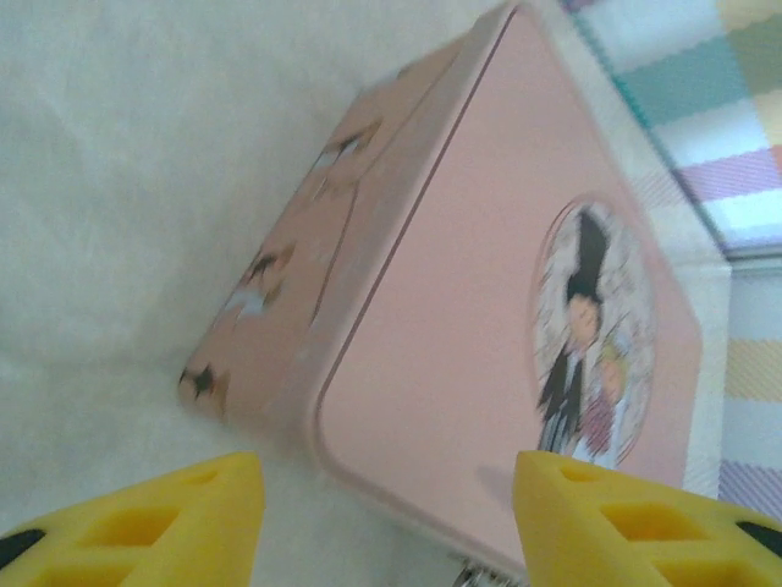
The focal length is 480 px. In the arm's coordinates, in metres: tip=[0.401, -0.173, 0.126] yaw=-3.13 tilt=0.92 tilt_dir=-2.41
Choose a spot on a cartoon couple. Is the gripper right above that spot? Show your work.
Cartoon couple: pixel (584, 431)
Going straight down, the gripper lands at: (324, 459)
Error right in the picture: about 0.123 m
Error up in the picture: about -0.009 m (measured in the arm's xy plane; from this camera angle, the point appears above the landing spot)
Picture right, in the arm's axes = (cos(yaw), sin(yaw)) = (cos(-3.13), sin(-3.13)) = (-1.000, -0.012)
Picture up, in the arm's axes = (-sin(yaw), cos(yaw)) = (0.012, -1.000)
Move = error right * picture right + error up * picture up = 0.123 * (-1.000, -0.012) + (-0.009) * (0.012, -1.000) = (-0.123, 0.008) m
New position = tip + move = (0.401, -0.173) + (-0.123, 0.008) = (0.278, -0.165) m
Distance to move = sqrt((-0.123)^2 + 0.008^2) = 0.123 m
Lined up (within 0.02 m)? 0.123 >= 0.02, so no
